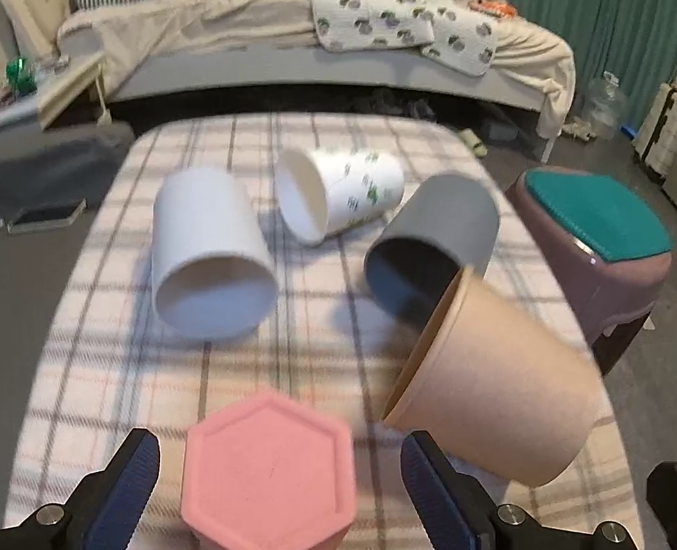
Operator: Let me check the distance from the spot at x=345, y=160 to the spot at x=269, y=431.
(A) 14 cm (B) 53 cm (C) 34 cm (D) 21 cm
Robot: (D) 21 cm
Operator: Which one is farther, camera-wise: the spot at x=6, y=316 or the spot at x=451, y=529?
(A) the spot at x=6, y=316 (B) the spot at x=451, y=529
Robot: (A) the spot at x=6, y=316
Operator: What's the camera depth reading for the spot at x=269, y=431?
(A) 10 cm (B) 16 cm
Robot: (A) 10 cm
Operator: Which is closer to where the photo was taken from, the spot at x=13, y=134 or the spot at x=253, y=183?
(A) the spot at x=253, y=183 (B) the spot at x=13, y=134
Robot: (A) the spot at x=253, y=183
Operator: Quick one: depth of the spot at x=603, y=262?
(A) 64 cm (B) 43 cm
Robot: (B) 43 cm
Operator: How far into the scene is the spot at x=345, y=160, counting from the camera?
(A) 87 cm (B) 27 cm (C) 15 cm (D) 49 cm
Robot: (B) 27 cm
Operator: Please compute the straight-line distance between the spot at x=451, y=529 and the spot at x=13, y=134.
(A) 108 cm (B) 67 cm
Robot: (A) 108 cm
Operator: What's the as-the-crow-flies distance from the spot at x=253, y=183 to the spot at x=6, y=316?
(A) 46 cm (B) 23 cm (C) 91 cm
Robot: (A) 46 cm
